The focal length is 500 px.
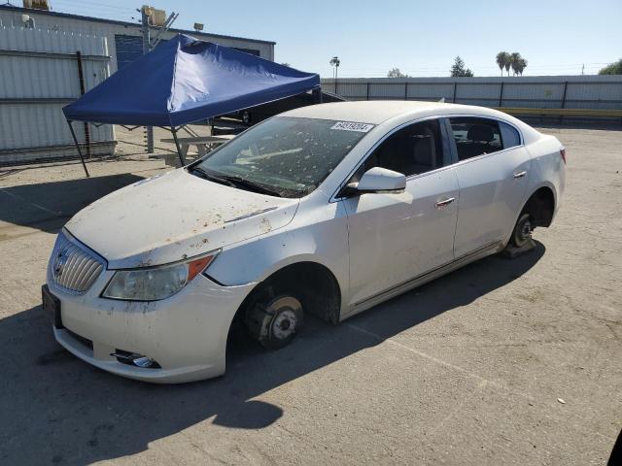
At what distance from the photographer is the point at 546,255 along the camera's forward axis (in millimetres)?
5574

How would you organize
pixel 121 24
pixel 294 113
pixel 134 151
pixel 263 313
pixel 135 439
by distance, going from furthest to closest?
pixel 121 24 > pixel 134 151 > pixel 294 113 > pixel 263 313 > pixel 135 439

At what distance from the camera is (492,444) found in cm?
266

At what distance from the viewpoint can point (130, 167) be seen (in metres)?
11.2

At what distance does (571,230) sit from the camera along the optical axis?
6598mm

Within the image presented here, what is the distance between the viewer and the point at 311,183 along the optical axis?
11.5ft

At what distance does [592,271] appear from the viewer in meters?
5.14

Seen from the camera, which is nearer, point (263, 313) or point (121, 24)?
point (263, 313)

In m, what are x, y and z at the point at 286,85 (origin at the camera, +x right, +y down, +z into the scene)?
(-0.43, -2.53, 8.58)

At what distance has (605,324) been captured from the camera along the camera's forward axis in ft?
13.2

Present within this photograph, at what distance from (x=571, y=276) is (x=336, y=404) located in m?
3.25

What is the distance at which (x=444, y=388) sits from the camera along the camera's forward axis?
10.3 ft

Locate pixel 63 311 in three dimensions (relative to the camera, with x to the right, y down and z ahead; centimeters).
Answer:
(-151, 48, 305)

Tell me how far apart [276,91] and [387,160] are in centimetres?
500

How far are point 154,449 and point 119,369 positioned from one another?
56 centimetres

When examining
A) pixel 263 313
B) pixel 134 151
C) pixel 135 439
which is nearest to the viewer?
pixel 135 439

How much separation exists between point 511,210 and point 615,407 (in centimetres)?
222

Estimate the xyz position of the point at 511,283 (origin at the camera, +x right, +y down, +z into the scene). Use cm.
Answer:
(193, 49, 481)

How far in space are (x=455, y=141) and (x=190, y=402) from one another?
9.87 feet

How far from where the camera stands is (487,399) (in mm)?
3039

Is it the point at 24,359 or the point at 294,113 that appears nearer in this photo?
the point at 24,359

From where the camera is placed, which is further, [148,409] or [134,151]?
[134,151]

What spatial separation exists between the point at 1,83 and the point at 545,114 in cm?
2751
